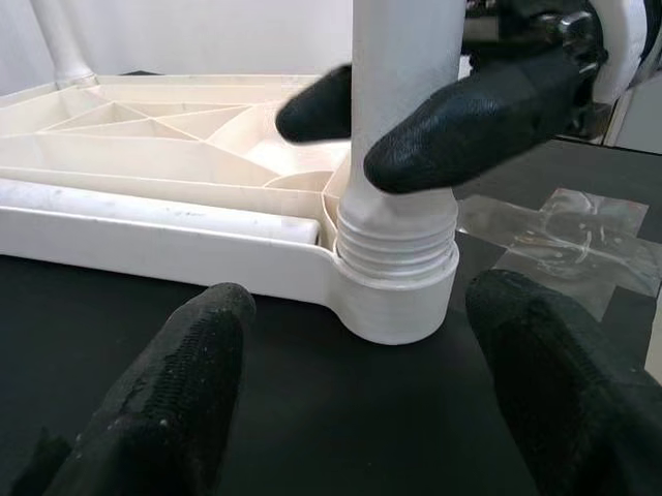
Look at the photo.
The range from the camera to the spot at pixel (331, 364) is 21.1 cm.
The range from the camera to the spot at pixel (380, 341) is 21.4 cm.
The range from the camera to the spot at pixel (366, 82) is 15.3 cm.
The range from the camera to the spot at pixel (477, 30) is 16.3 cm.
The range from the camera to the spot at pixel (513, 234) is 30.7 cm.
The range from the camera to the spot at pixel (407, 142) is 11.8 cm.
